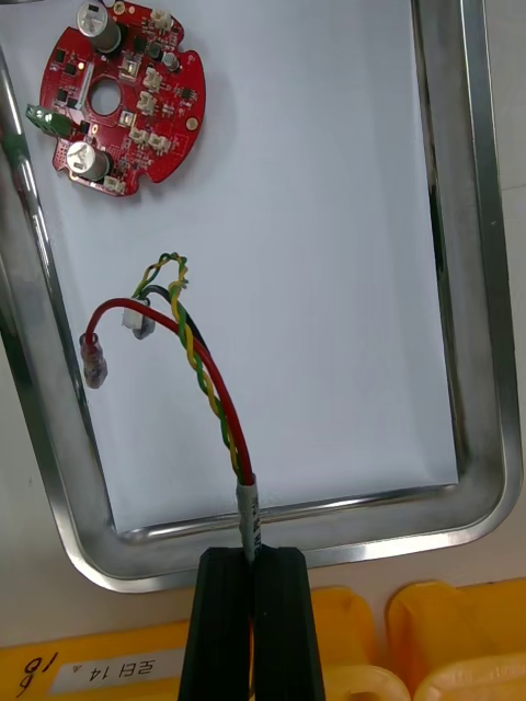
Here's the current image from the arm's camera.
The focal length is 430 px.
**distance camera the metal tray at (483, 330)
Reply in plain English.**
Looks like 220 millimetres.

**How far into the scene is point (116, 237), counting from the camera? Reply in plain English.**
240 millimetres or so.

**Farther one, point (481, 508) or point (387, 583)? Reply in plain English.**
point (387, 583)

